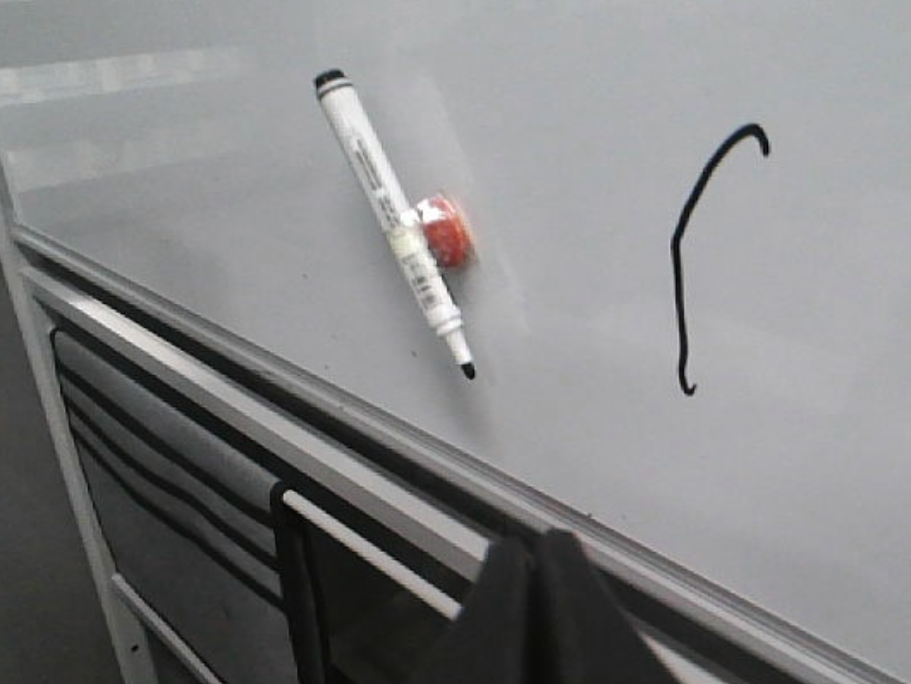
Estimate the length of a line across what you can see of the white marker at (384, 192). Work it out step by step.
Physical size ≈ 13.4 cm
Edges: (326, 73), (474, 374)
Size in pixels = √((474 - 326)² + (374 - 73)²) = 335 px
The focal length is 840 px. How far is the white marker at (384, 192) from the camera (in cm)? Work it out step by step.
Distance from the camera = focal length · physical size / size in pixels = 840 · 13.4 / 335 = 33.6 cm
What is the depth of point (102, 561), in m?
0.999
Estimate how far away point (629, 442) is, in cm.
32.5
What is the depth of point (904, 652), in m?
0.273
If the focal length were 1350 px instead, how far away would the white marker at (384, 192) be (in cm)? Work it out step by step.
Distance from the camera = focal length · physical size / size in pixels = 1350 · 13.4 / 335 = 54.0 cm
